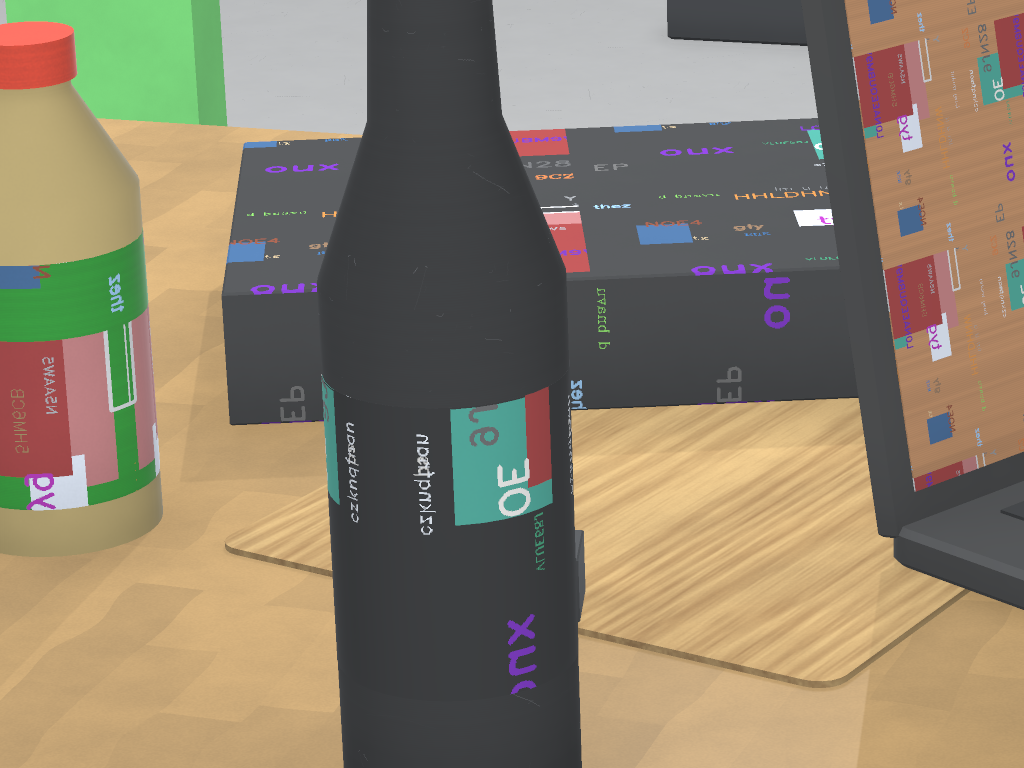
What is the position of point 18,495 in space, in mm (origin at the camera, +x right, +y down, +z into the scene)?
(-147, 33, 1063)

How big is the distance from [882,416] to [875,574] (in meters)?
0.046

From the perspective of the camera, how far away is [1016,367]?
3.465 feet

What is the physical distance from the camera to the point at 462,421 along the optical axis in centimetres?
83.9

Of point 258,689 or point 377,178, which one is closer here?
point 377,178

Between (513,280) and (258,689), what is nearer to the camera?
(513,280)

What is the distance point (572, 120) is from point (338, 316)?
10.564 ft

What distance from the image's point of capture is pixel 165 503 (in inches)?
43.60

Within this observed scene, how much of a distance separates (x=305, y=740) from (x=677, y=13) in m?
3.491

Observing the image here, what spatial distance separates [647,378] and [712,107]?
293.8cm

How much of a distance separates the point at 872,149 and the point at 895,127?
11 mm

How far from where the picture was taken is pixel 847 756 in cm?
91.8

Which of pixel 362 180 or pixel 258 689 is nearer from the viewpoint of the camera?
pixel 362 180

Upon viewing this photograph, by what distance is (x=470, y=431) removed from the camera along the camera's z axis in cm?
84.0

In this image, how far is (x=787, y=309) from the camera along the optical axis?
115.9 cm

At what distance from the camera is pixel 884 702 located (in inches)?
37.36

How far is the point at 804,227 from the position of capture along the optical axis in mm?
1198

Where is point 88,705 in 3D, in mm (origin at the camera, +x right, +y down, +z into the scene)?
(-114, 87, 965)

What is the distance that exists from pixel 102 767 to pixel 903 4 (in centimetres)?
31.5

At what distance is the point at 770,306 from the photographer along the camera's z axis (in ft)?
3.801

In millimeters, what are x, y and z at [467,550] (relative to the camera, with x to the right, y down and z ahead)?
(-11, 40, 850)
